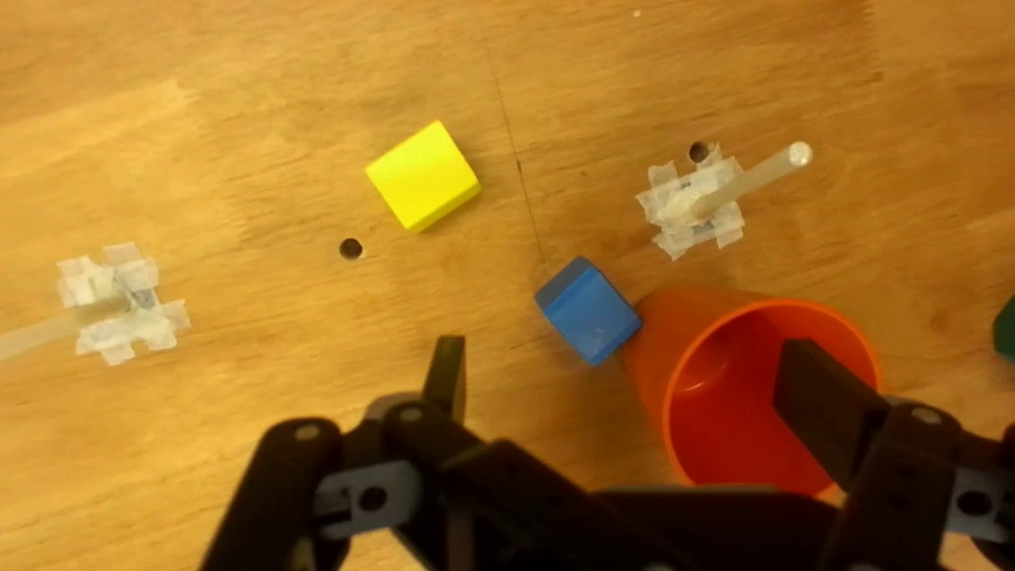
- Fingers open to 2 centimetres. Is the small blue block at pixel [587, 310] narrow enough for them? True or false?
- False.
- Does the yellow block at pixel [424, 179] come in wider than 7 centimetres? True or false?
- False.
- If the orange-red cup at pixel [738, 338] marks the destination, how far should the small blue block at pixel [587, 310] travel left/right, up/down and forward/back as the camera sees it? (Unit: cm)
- Right 7.5 centimetres, then down 1.4 centimetres, then forward 3.5 centimetres.
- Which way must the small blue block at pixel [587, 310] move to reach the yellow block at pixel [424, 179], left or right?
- Left.
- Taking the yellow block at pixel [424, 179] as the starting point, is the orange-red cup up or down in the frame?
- Down.
